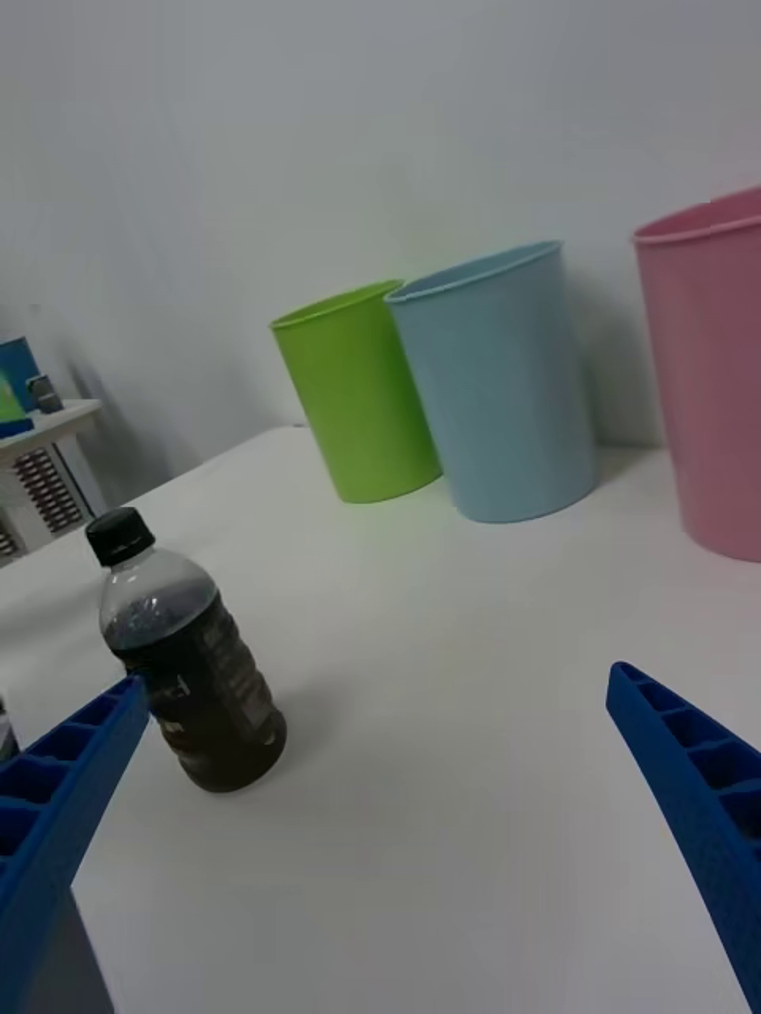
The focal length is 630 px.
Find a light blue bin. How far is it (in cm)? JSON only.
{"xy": [495, 368], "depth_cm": 51.8}
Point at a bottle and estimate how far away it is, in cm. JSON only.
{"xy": [197, 674], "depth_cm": 34.8}
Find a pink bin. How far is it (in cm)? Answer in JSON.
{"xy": [701, 282], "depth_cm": 35.6}
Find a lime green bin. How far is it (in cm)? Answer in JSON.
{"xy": [349, 371], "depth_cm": 66.3}
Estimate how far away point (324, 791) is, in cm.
36.0
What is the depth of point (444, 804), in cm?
32.6
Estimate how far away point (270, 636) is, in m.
0.533
